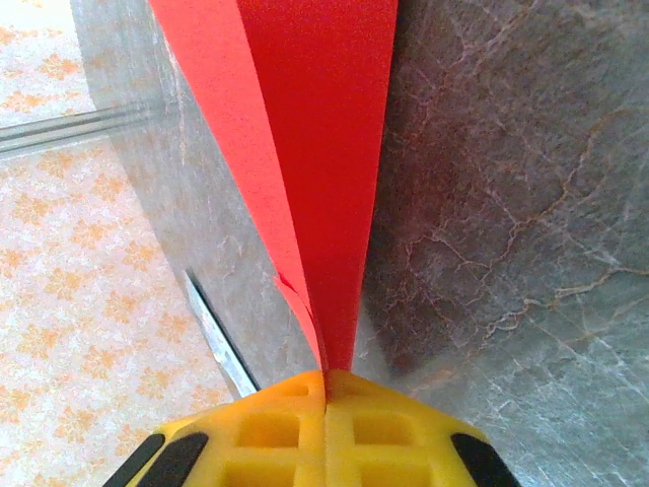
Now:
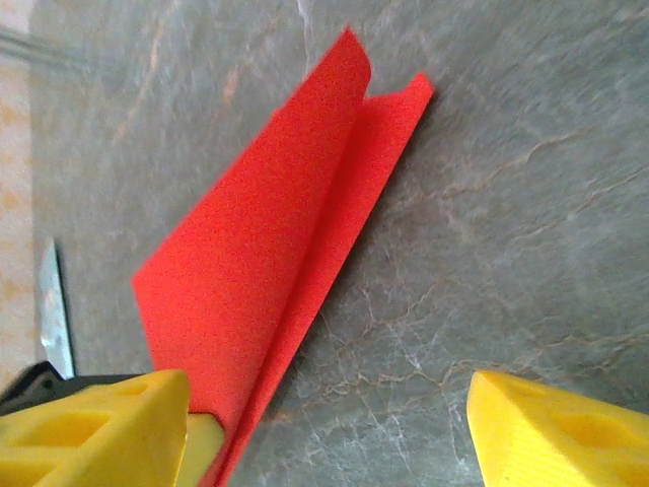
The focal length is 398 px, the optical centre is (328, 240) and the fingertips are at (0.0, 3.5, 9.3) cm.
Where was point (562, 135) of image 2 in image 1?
out of view
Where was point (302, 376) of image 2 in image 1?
[452, 322]
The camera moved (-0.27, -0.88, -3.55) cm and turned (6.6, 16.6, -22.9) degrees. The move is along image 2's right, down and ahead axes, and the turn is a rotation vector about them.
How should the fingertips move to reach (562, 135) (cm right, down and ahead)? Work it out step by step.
Match in image 1: out of view, so can't triangulate
Estimated depth: about 10.3 cm
Right of the camera = (x - centre x) * depth / focal length = (562 - 328) * 10.3 / 398 = 6.1 cm
Down from the camera = (y - centre y) * depth / focal length = (135 - 240) * 10.3 / 398 = -2.7 cm
Offset = (right, down, depth) - fingertips = (6.1, -2.7, 10.3) - (0.0, 3.5, 9.3) = (6.1, -6.2, 1.0) cm
Is that point where the fingertips would close? no
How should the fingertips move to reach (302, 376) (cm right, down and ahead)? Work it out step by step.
Match in image 1: (452, 322)
Lens distortion: small
Corrected for the turn = (452, 322) rotated by (-6.6, -16.6, 22.9) degrees = (288, 386)
Shift in x = 288 - 302 = -14 px
Pixels from centre = 288 - 328 = -40 px
Depth = (focal length * move right - pixels from centre * move ahead) / shift = (398 * (-0.27) - (-40) * (-3.55)) / (-14) = (-107.46 - 142) / (-14) = -249.46 / (-14) = 17.8 cm
Right of the camera = (x - centre x) * depth / focal length = (302 - 328) * 17.8 / 398 = -1.2 cm
Down from the camera = (y - centre y) * depth / focal length = (376 - 240) * 17.8 / 398 = 6.1 cm
Offset = (right, down, depth) - fingertips = (-1.2, 6.1, 17.8) - (0.0, 3.5, 9.3) = (-1.2, 2.6, 8.5) cm
Is that point where the fingertips would close? no
